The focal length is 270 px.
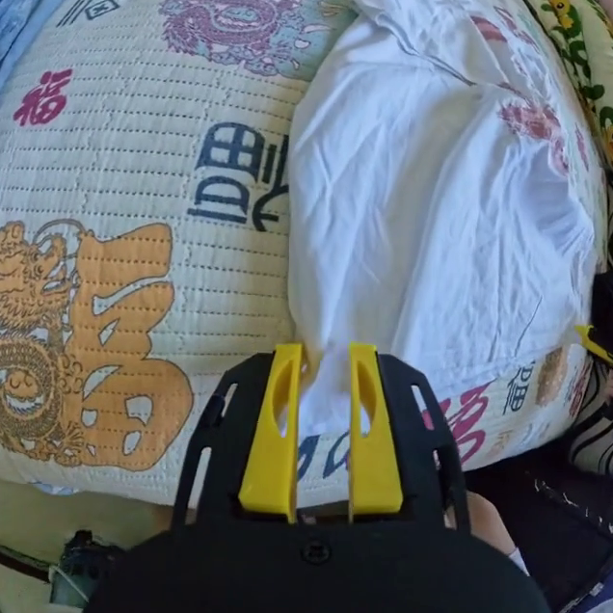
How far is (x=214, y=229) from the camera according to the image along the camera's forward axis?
20.5 centimetres

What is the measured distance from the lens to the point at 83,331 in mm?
174

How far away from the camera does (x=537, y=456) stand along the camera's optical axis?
68.3 centimetres

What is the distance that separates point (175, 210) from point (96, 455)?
224 mm

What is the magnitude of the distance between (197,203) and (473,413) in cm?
45.8

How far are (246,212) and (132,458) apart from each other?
237 millimetres

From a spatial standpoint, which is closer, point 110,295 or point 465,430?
point 110,295

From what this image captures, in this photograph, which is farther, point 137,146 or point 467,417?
point 467,417

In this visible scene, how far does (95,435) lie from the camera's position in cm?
17.9

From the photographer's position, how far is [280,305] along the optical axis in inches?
9.07

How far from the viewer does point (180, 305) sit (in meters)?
0.202

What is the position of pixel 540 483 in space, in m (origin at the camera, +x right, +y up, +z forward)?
(0.804, -0.586, 0.575)

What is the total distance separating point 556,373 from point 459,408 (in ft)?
1.439

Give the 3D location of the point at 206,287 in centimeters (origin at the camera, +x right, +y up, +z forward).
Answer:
(-7.9, 1.6, 20.8)

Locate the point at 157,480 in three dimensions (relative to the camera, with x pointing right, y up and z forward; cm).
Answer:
(-14.7, -16.1, 20.4)

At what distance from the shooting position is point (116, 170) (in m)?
0.173

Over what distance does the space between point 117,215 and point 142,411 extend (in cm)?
15.9

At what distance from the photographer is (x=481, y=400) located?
1.171ft

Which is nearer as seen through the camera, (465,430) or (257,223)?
(257,223)

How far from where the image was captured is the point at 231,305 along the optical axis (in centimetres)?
21.6
